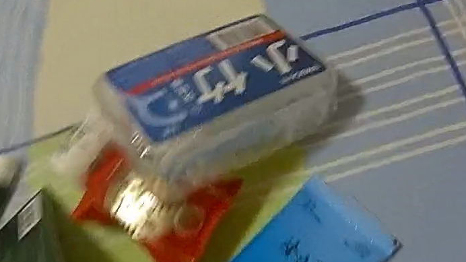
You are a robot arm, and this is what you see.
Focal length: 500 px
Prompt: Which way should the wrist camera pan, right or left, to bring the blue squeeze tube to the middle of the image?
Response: Right

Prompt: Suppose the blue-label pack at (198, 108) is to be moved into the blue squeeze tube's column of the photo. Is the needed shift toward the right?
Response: Yes

